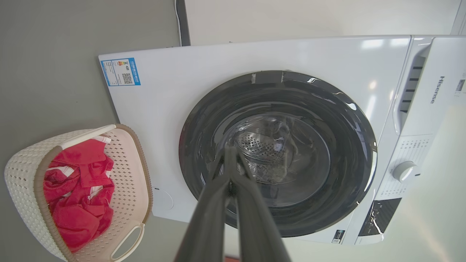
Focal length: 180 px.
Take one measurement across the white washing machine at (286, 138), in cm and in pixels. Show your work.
Real size ≈ 49.0 cm
Endpoints: (282, 41), (290, 236)
Size in pixels = √((290 - 282)² + (236 - 41)²) = 195 px
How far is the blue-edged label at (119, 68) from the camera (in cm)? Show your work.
Real size ≈ 6.2 cm
Endpoints: (119, 59), (121, 85)
Size in pixels = √((121 - 119)² + (85 - 59)²) = 26 px
Distance = focal length · real size / size in pixels = 180 · 6.2 / 26 = 42.9 cm
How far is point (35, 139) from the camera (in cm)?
32.6
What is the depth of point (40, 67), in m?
0.33
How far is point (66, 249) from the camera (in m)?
0.27
